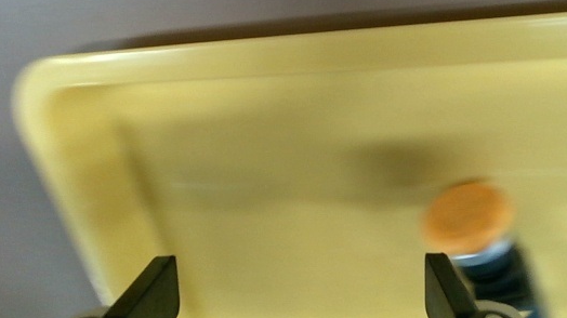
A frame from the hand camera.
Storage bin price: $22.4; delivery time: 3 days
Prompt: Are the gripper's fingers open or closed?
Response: Open

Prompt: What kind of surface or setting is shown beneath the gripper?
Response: There is a shallow yellow tray lying on a grey surface.

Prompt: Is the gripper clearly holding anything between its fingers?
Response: No, nothing between them

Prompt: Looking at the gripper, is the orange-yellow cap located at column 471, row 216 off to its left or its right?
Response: right

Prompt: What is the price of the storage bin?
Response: $22.4

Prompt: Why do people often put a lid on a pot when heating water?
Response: A lid keeps heat in, so the water boils sooner.

